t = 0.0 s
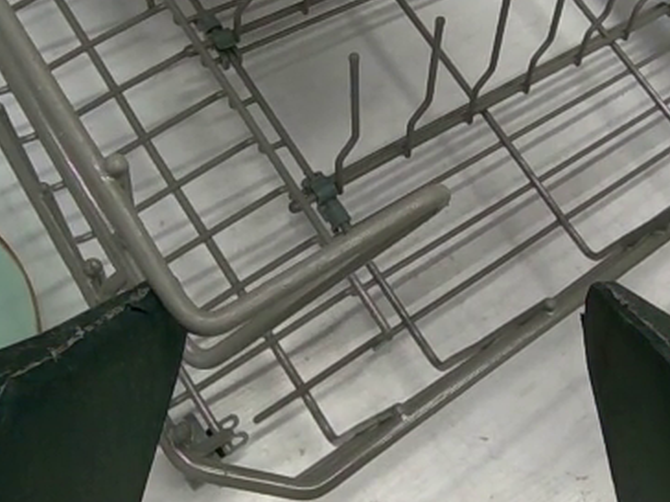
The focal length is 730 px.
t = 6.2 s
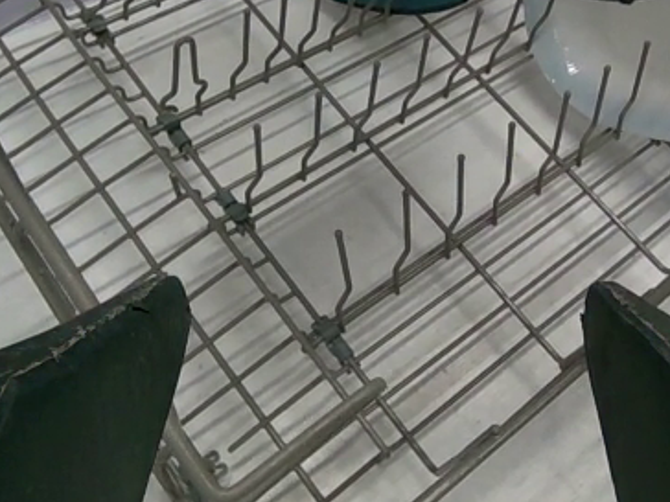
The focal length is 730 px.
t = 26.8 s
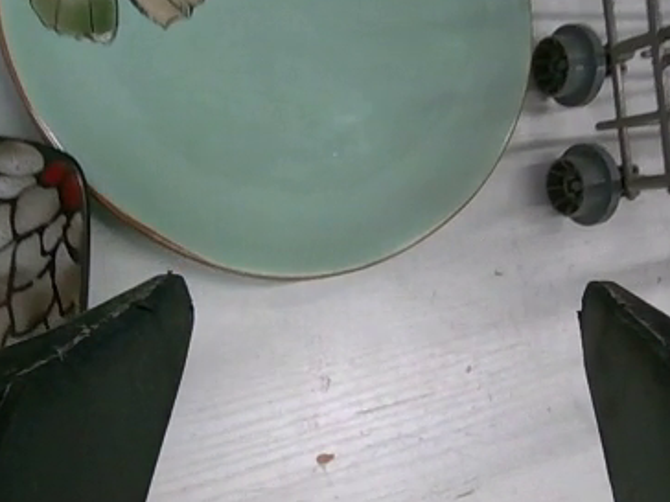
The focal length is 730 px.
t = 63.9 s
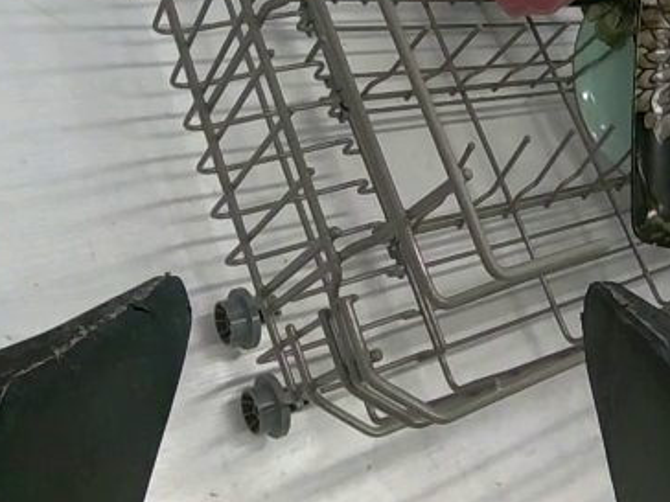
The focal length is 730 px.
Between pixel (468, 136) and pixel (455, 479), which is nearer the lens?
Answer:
Pixel (455, 479).
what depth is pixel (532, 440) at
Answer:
49.9 cm.
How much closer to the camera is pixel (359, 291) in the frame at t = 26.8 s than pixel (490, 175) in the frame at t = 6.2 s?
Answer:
25.4 cm.
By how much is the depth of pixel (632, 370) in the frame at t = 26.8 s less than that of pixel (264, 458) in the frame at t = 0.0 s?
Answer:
25.1 cm.
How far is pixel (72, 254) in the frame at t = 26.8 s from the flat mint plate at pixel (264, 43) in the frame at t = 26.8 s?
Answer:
10.2 cm.
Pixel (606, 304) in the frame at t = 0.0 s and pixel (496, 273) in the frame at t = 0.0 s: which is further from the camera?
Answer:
Pixel (496, 273) in the frame at t = 0.0 s.
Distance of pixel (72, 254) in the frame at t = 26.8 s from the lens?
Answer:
22.8 cm.
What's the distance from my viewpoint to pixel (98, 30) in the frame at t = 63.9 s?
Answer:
48.0 cm.
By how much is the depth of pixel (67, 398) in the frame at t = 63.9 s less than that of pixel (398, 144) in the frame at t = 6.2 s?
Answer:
44.6 cm.
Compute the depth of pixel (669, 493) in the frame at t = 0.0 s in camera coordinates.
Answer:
9.8 cm.
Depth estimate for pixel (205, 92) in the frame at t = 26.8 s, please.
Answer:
26.1 cm.
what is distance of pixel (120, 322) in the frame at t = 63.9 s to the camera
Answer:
12.3 cm.
